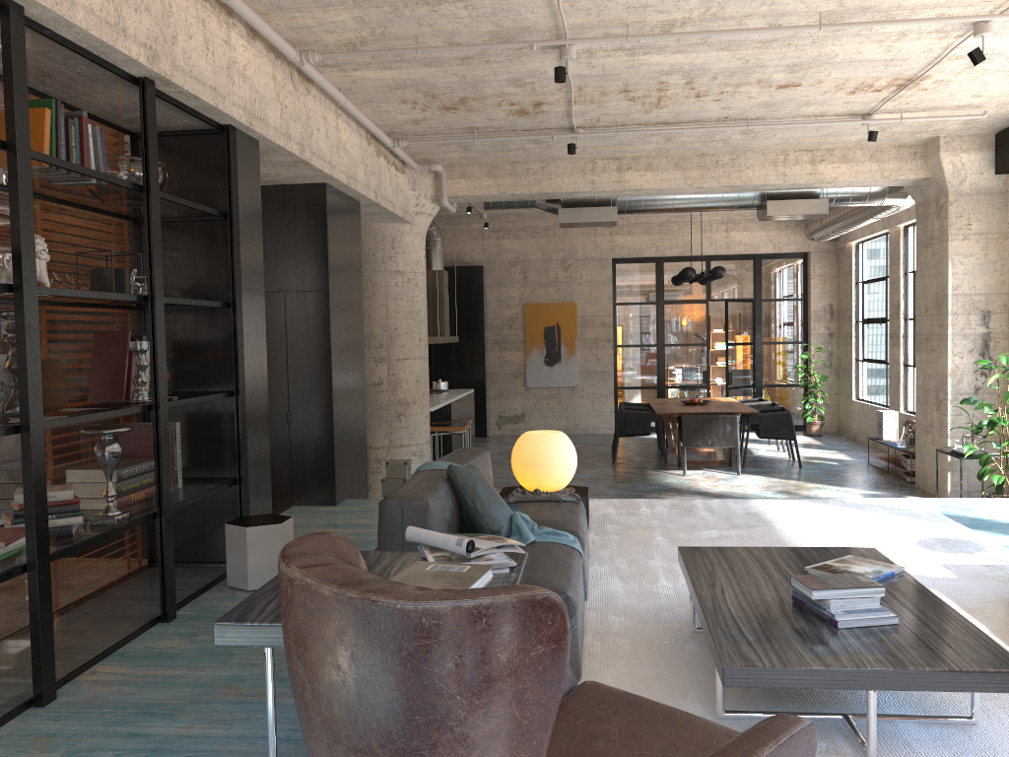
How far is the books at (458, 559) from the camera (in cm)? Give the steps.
Edge pixels: (423, 556), (514, 560)
Real span ≈ 30.8 cm
Span in pixels = sqrt((514 - 423)^2 + (560 - 556)^2) = 91 px
Focal length ≈ 870 px
Distance from the camera = focal length * real span / span in pixels = 870 * 30.8 / 91 = 294.5 cm
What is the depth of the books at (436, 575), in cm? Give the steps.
Edge pixels: (396, 574), (490, 581)
Real span ≈ 27.3 cm
Span in pixels = sqrt((490 - 396)^2 + (581 - 574)^2) = 94 px
Distance from the camera = focal length * real span / span in pixels = 870 * 27.3 / 94 = 252.7 cm
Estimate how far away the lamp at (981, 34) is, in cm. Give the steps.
Edge pixels: (984, 20), (975, 66)
Real span ≈ 28.7 cm
Span in pixels = sqrt((984 - 975)^2 + (66 - 20)^2) = 47 px
Distance from the camera = focal length * real span / span in pixels = 870 * 28.7 / 47 = 531.3 cm
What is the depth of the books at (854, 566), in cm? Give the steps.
Edge pixels: (811, 564), (901, 576)
Real span ≈ 38.0 cm
Span in pixels = sqrt((901 - 811)^2 + (576 - 564)^2) = 91 px
Distance from the camera = focal length * real span / span in pixels = 870 * 38.0 / 91 = 363.3 cm
